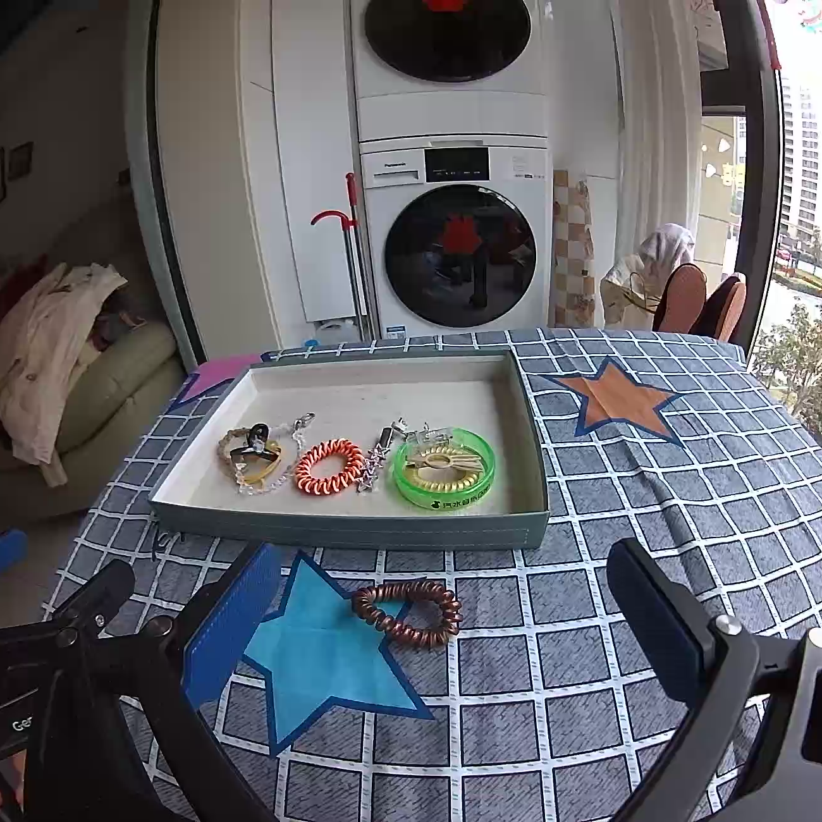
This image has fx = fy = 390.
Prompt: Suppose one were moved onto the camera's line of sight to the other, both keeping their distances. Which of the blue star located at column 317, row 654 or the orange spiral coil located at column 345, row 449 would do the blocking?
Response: the blue star

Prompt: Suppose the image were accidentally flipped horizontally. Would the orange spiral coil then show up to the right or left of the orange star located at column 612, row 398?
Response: right

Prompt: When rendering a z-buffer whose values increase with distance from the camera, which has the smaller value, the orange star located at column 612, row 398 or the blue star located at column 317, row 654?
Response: the blue star

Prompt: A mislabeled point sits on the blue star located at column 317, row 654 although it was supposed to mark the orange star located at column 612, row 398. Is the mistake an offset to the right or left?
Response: left

